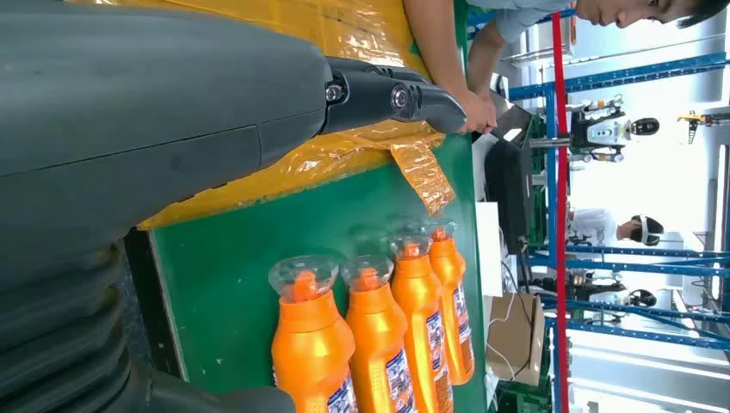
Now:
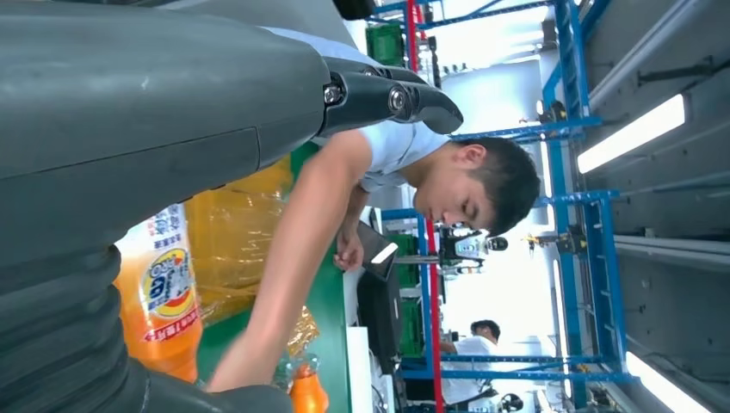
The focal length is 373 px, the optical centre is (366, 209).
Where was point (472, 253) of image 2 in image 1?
[608, 138]
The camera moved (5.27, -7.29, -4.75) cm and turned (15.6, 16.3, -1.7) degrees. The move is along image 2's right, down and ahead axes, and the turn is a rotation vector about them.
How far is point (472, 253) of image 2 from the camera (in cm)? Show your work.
Same point in image 1: (608, 138)
Lens distortion: small
Corrected for the turn = (608, 138) rotated by (-15.6, -16.3, 1.7) degrees = (476, 248)
Parallax in y = 248 - 253 = -5 px, too small to triangulate
Depth by eye ≈ 413.9 cm
